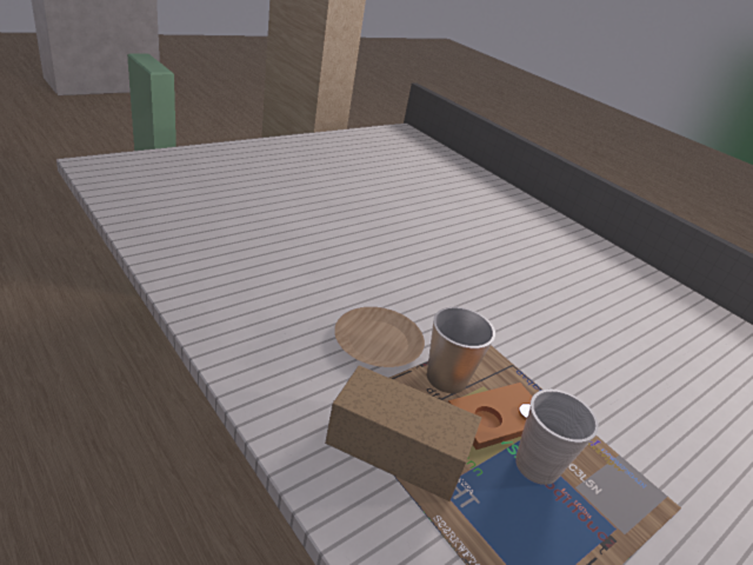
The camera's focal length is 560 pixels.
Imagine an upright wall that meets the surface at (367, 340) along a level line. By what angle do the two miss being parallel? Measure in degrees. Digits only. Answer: 90
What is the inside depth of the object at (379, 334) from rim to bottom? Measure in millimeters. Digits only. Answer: 10
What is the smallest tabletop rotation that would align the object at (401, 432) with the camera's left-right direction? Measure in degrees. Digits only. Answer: 23
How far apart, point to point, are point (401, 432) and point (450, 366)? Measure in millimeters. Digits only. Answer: 155
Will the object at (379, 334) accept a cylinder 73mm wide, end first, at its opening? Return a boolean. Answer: True
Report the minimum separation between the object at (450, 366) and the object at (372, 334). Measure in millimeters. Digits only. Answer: 16
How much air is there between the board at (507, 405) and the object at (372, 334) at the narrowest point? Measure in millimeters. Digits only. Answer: 80
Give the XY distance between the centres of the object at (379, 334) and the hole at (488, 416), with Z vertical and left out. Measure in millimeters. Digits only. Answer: 198
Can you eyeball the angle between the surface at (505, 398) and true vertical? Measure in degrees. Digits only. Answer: 90
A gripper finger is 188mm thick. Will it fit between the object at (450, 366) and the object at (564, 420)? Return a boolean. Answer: False
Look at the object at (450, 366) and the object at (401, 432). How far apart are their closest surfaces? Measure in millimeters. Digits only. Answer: 79
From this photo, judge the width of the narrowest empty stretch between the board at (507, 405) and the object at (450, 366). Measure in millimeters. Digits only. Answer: 16
